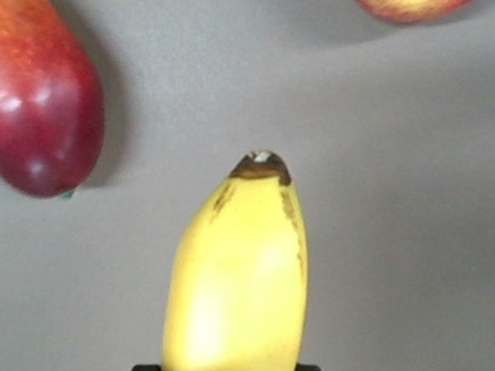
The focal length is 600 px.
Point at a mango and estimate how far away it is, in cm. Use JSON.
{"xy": [9, 65], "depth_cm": 25.4}
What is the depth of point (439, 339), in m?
0.324
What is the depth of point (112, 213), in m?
0.320
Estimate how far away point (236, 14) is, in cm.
29.6
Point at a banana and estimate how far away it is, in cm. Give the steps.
Position in the image: (235, 311)
Edges: (163, 350), (298, 358)
Apparent span = sqrt((298 - 163)**2 + (358 - 350)**2) = 135 px
True span ~ 3.5 cm
Distance = focal length * true span / apparent span = 600 * 3.5 / 135 = 15.6 cm
